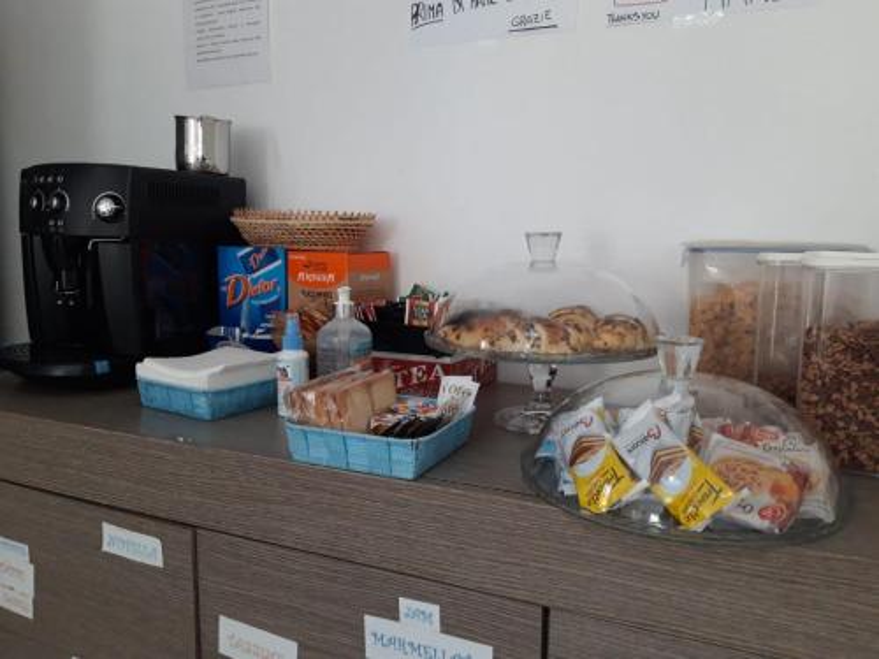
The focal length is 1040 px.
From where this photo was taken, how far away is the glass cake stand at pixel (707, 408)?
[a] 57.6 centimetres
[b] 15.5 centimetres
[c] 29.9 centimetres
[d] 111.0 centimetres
[d] 111.0 centimetres
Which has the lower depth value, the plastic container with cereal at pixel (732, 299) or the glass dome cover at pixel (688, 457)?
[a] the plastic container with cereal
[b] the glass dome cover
[b] the glass dome cover
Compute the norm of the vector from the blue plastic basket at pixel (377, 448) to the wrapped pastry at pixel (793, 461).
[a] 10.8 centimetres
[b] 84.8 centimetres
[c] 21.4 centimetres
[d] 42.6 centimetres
[d] 42.6 centimetres
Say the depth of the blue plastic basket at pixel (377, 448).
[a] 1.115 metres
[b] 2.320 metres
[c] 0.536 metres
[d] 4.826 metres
[a] 1.115 metres
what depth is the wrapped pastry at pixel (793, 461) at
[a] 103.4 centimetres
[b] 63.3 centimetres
[a] 103.4 centimetres
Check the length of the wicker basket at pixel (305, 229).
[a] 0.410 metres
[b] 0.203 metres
[b] 0.203 metres
